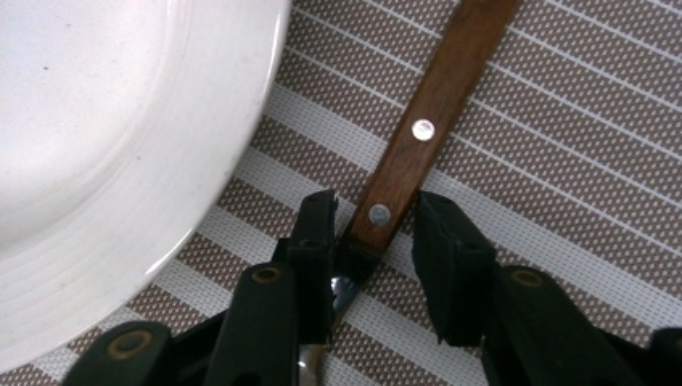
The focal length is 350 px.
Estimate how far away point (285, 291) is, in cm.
6.2
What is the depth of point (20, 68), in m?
0.118
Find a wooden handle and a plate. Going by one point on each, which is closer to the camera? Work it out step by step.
Wooden handle: pixel (427, 103), depth ~ 9.0 cm
Plate: pixel (97, 121), depth ~ 11.5 cm
Compare the depths: 9.0 < 11.5
Closer to the camera: wooden handle
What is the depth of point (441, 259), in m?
0.074
